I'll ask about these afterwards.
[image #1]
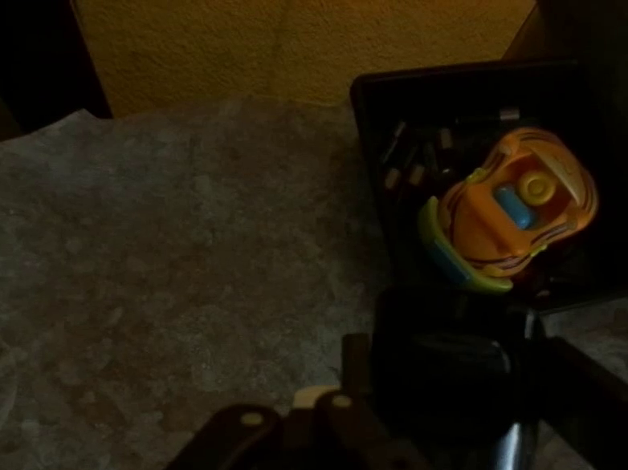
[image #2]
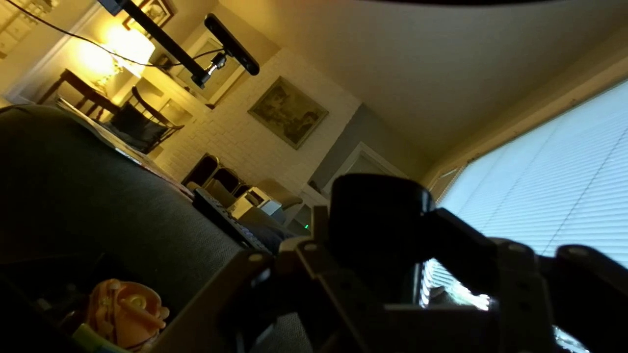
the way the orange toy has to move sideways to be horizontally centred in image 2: right.
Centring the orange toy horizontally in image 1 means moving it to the left.
